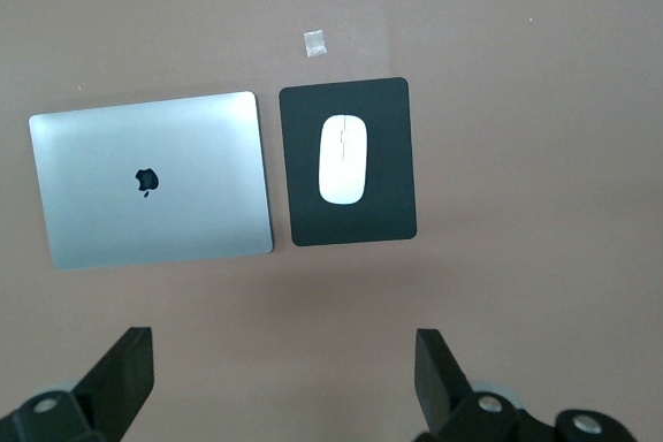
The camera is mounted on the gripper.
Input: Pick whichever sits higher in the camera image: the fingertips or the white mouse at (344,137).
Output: The white mouse at (344,137).
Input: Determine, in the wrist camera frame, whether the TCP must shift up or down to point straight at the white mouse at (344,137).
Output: Up.
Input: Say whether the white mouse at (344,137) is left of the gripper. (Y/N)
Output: N.
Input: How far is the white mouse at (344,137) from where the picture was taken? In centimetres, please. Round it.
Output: 56 centimeters.
